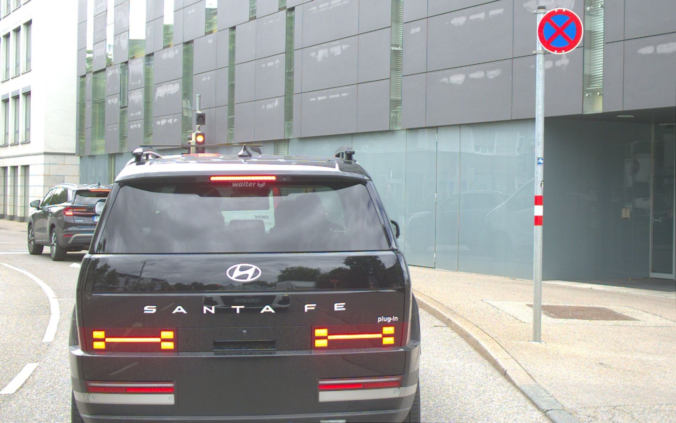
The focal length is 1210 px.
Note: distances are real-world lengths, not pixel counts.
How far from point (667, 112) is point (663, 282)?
3.57 m

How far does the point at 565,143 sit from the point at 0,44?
53.3 meters

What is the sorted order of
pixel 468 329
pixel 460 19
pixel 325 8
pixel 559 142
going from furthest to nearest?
pixel 325 8
pixel 460 19
pixel 559 142
pixel 468 329

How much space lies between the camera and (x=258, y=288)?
231 inches

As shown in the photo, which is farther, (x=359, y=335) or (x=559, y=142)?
(x=559, y=142)

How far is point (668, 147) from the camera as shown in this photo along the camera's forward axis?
2168 cm

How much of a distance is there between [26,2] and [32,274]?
4356 centimetres

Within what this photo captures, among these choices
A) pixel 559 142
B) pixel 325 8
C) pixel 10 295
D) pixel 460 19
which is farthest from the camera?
pixel 325 8

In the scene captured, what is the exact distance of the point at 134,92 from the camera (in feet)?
143

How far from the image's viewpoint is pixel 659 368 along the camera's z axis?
10097 mm

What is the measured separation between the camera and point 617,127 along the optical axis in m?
21.2

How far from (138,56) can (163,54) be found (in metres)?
2.25

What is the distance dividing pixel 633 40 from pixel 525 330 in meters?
7.68

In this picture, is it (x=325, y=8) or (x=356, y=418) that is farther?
(x=325, y=8)

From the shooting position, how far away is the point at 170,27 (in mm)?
39357

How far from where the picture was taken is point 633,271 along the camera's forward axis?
844 inches

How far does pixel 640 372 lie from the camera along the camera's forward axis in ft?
32.2

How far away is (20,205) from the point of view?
62.2 metres

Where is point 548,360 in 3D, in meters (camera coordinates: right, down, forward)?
(1.81, 1.29, 10.25)

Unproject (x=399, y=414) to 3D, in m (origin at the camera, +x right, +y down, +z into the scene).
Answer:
(0.31, 1.00, 5.84)

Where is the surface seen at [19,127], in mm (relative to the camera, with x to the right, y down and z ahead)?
(-16972, -4234, 64754)

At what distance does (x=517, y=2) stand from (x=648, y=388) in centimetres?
1311

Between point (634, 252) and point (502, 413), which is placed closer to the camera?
point (502, 413)
